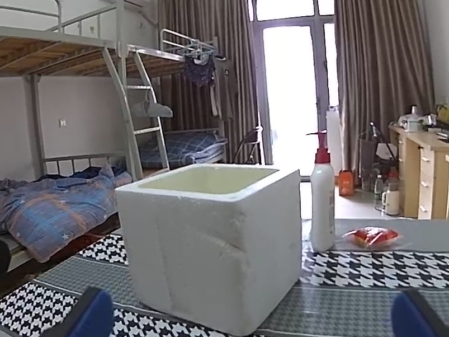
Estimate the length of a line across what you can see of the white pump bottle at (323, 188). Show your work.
Physical size: about 19.6 cm
Edge pixels: (322, 251), (324, 134)
Size in the image = sqrt((324 - 322)^2 + (251 - 134)^2) = 117 px
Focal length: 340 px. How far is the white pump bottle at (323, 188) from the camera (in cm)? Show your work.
Depth = focal length * physical size / size in the image = 340 * 19.6 / 117 = 57.0 cm
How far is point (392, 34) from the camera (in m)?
3.44
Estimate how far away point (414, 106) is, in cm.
352.1
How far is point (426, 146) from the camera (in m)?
1.88
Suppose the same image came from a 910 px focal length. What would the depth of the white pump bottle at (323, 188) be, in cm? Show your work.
Depth = focal length * physical size / size in the image = 910 * 19.6 / 117 = 152.4 cm
